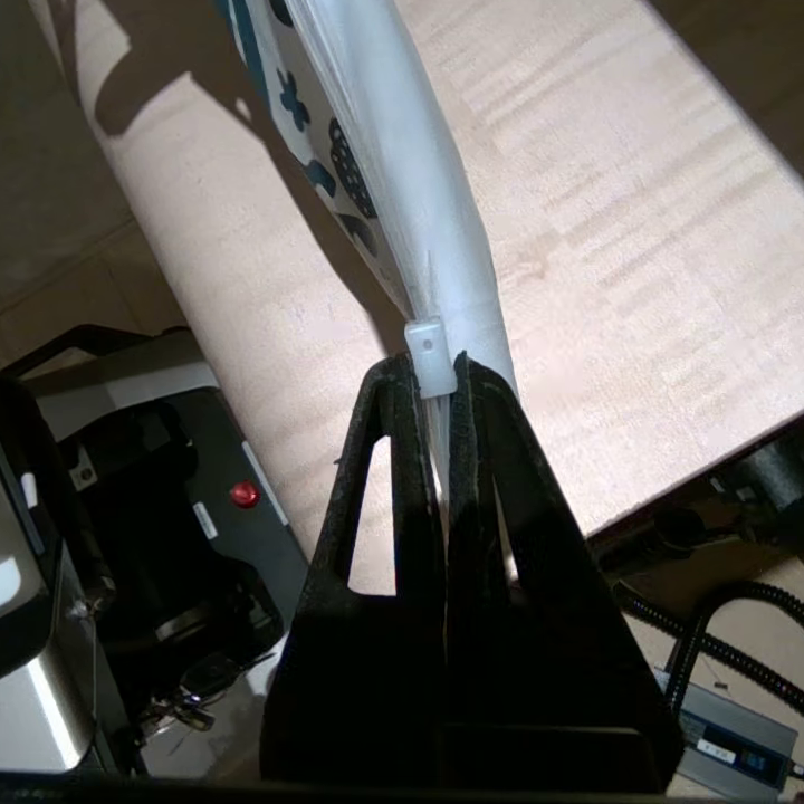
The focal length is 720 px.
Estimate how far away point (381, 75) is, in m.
0.125
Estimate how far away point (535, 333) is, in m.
0.241
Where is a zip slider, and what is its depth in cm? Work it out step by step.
Position in the image: (429, 356)
Edges: (421, 322), (440, 396)
Apparent size = √((440 - 421)² + (396 - 322)²) = 76 px
Real size ≈ 1.3 cm
Depth = focal length × real size / apparent size = 720 × 1.3 / 76 = 12.3 cm
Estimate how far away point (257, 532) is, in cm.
78.8
